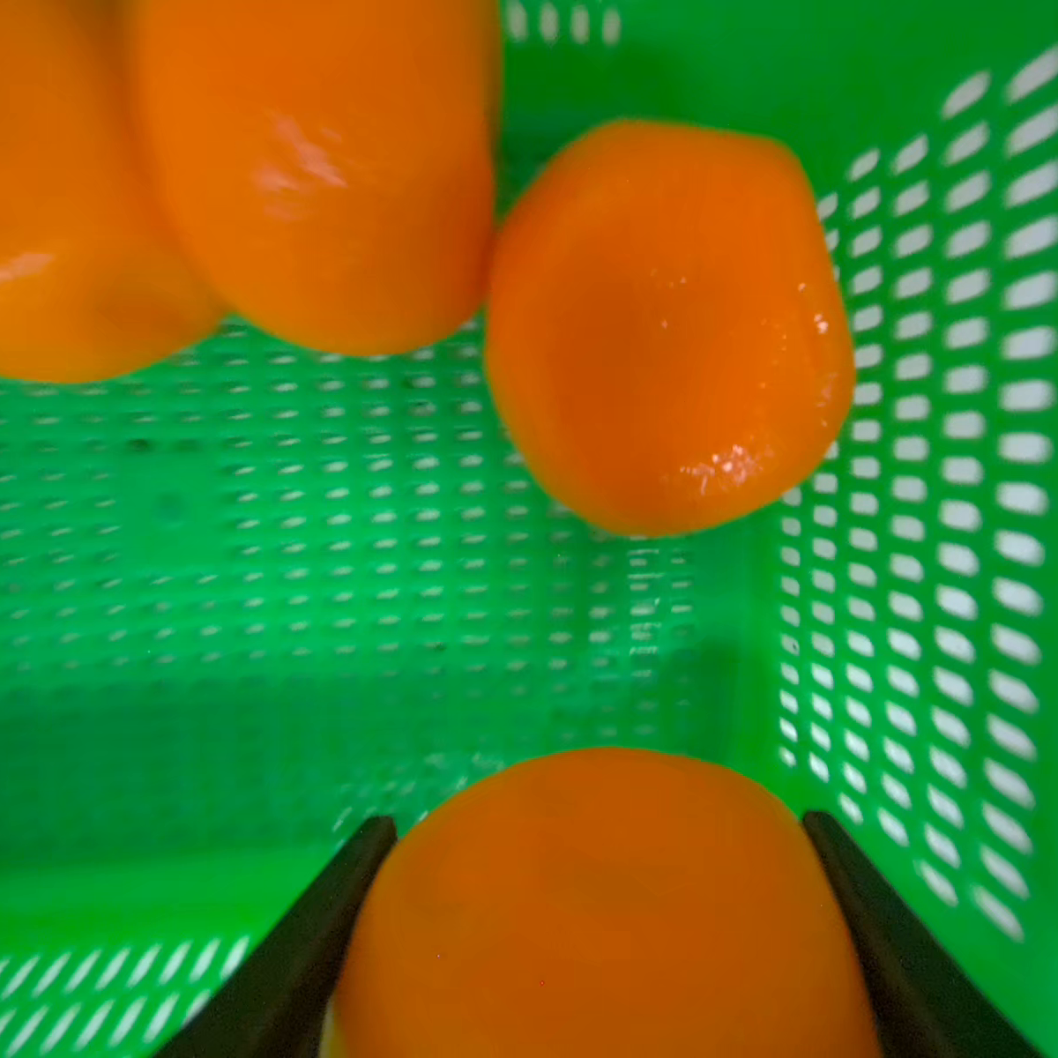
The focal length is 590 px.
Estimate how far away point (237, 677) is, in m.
0.161
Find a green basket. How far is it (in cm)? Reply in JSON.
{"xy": [224, 604], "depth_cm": 15.8}
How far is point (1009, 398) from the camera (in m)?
0.100
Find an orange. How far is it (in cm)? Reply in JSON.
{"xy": [671, 365], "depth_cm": 9.9}
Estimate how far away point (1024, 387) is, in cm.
9.8
